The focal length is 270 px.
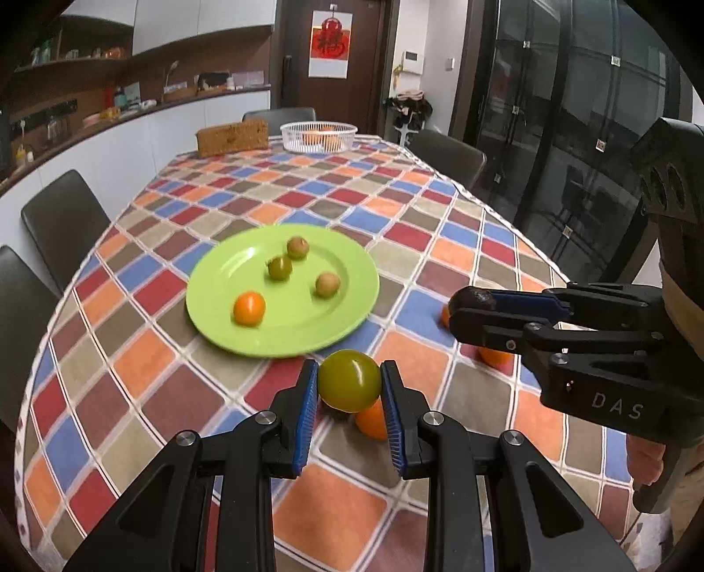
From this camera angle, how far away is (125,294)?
0.913 feet

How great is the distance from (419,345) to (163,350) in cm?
26.6

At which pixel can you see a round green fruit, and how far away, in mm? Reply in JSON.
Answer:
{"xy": [349, 381], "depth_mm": 106}

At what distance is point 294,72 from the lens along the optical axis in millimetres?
1617

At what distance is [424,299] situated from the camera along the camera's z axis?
313 millimetres

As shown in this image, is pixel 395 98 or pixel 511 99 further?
pixel 395 98

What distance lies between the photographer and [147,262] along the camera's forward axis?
12.90 inches

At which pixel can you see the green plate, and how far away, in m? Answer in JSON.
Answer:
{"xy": [211, 308], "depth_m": 0.258}

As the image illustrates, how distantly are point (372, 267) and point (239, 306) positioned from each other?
0.516 ft

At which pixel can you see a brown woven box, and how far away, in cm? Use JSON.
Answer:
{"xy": [232, 137], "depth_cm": 73.5}

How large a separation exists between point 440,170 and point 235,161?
24.52 inches

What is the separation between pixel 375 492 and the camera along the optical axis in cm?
16.2

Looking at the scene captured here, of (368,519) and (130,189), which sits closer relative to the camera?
(368,519)

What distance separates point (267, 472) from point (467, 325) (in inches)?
4.57

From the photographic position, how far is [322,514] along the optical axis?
0.147 m

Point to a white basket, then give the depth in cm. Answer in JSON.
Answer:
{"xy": [319, 135], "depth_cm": 71.7}

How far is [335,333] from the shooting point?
0.245 m

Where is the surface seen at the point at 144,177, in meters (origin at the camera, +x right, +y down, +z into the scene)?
(-1.337, -0.793, 1.258)

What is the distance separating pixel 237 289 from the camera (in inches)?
11.52

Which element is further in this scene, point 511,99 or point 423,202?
point 511,99

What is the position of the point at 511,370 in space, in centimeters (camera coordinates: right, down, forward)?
(17.5, 7.7, 24.6)
